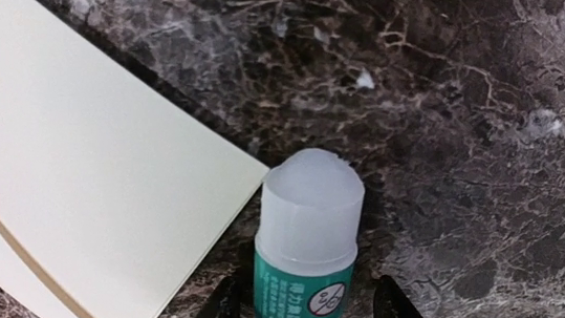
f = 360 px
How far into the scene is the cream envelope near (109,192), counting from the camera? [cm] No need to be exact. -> It's 8cm away.
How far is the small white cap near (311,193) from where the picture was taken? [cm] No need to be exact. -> Estimated at 7cm.
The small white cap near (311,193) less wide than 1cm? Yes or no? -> No
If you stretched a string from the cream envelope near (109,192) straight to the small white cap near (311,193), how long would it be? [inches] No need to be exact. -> Approximately 2in.
